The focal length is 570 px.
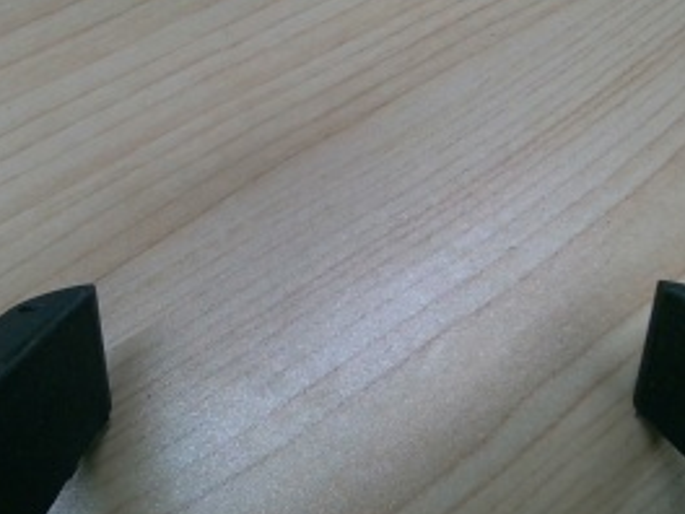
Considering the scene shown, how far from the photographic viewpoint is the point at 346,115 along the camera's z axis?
5.81 inches

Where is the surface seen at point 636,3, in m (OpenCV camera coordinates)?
(0.087, -0.075, 0.173)

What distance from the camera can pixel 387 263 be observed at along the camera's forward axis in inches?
5.02

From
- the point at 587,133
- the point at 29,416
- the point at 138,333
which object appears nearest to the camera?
the point at 29,416

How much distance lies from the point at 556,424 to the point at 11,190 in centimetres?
13.2

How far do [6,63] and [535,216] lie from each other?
145 mm

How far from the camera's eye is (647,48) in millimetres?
165

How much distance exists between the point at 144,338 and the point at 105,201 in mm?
37

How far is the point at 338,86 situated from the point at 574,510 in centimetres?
11.3

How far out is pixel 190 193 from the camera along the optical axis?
13.3cm

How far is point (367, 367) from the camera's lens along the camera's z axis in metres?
0.116

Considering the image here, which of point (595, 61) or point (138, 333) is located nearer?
point (138, 333)

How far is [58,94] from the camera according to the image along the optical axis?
0.479ft

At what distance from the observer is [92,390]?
0.082m

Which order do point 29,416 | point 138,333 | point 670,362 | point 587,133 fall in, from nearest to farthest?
point 29,416 < point 670,362 < point 138,333 < point 587,133

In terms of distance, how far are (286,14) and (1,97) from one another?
0.081m

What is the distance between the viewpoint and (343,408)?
111 mm

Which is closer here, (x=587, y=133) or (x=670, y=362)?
(x=670, y=362)

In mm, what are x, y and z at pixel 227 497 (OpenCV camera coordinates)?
(-22, 45, 102)

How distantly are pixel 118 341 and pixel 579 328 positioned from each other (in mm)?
98

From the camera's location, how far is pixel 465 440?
0.110 meters

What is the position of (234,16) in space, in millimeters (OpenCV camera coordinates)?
(-31, -69, 163)
